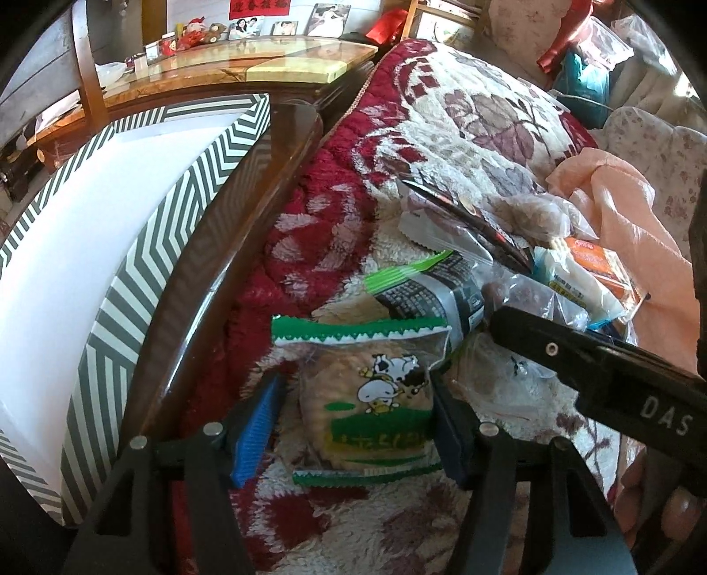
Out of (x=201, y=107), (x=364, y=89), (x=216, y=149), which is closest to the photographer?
(x=216, y=149)

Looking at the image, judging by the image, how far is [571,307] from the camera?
0.399ft

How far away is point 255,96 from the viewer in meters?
0.19

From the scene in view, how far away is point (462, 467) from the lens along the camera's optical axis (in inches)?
2.46

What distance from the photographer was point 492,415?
0.12 m

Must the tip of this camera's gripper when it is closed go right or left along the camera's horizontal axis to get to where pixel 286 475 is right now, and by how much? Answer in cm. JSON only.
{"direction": "left", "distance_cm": 2.8}

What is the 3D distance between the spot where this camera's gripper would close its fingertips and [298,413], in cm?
3.1

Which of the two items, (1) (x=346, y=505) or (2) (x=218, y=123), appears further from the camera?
(2) (x=218, y=123)

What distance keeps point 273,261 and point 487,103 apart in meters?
0.44

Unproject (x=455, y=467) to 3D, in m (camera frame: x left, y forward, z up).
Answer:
(-0.032, 0.067, -0.049)

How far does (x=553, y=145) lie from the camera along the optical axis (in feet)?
1.02

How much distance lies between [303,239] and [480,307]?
111mm

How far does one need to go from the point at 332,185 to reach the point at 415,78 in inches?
12.38

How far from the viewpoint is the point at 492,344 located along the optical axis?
142 millimetres

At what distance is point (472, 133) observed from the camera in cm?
33.5

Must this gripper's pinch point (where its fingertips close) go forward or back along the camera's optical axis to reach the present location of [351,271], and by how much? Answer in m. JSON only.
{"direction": "forward", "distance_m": 0.024}

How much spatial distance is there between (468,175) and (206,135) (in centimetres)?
26.9

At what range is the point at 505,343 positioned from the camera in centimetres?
11.2

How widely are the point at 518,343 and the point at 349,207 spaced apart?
0.462 ft

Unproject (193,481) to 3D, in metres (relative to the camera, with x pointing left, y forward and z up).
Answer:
(0.040, 0.050, -0.045)

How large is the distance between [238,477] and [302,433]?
5.4 cm

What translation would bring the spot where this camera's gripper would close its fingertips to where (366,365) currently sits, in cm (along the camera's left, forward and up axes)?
(-0.6, -4.1, 1.4)

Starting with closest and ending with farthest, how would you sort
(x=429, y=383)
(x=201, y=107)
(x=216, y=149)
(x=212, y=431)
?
1. (x=212, y=431)
2. (x=429, y=383)
3. (x=216, y=149)
4. (x=201, y=107)

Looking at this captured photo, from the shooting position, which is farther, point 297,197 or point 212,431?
point 297,197

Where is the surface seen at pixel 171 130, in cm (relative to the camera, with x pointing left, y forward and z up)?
(19.7, 20.4, 19.2)

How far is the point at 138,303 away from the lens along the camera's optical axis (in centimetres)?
9.5

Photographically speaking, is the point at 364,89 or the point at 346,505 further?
the point at 364,89
